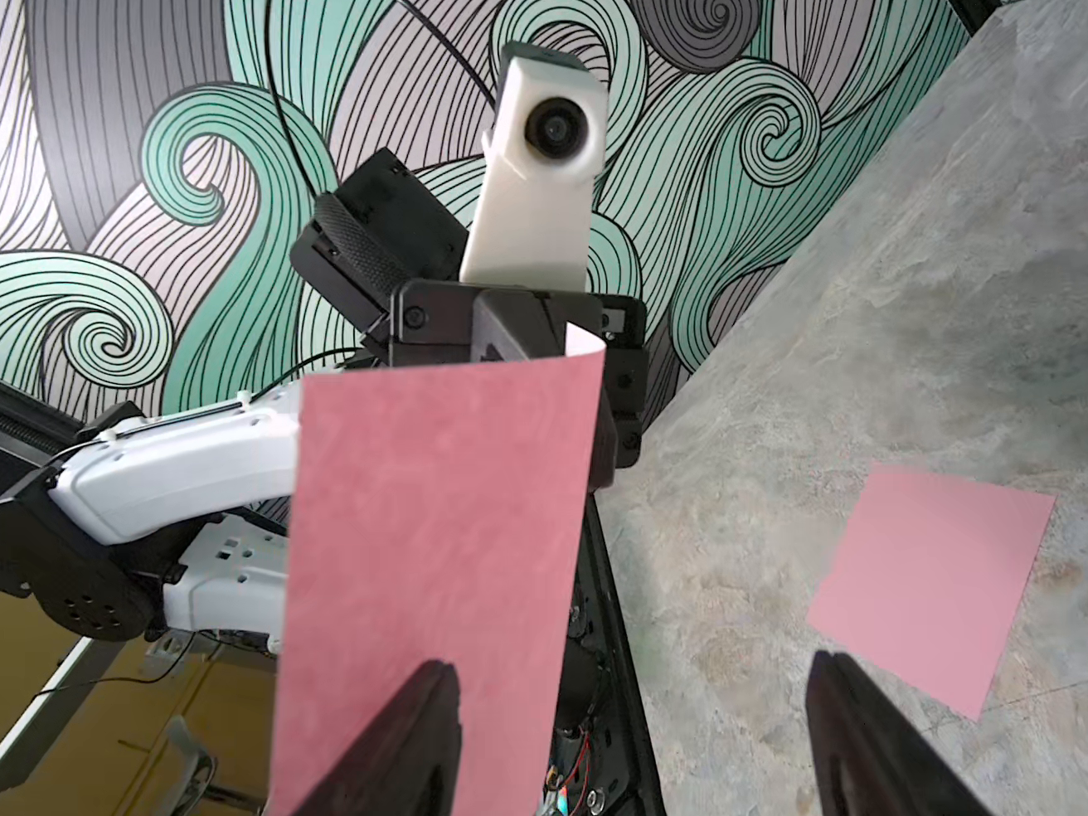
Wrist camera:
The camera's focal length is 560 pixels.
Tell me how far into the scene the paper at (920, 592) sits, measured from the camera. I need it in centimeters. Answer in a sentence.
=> The distance between the lens and the paper at (920, 592) is 33.0 cm.
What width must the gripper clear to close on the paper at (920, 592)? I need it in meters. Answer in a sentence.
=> The breadth of the paper at (920, 592) is about 0.111 m.
